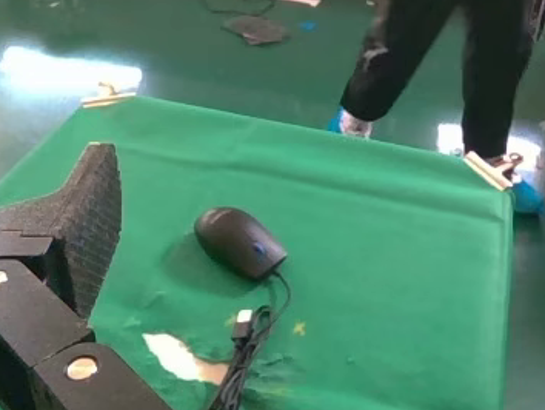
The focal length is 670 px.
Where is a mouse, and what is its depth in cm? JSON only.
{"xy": [239, 239], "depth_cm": 70.8}
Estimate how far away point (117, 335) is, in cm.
64.3
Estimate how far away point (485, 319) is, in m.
0.67
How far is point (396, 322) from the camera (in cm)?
66.3
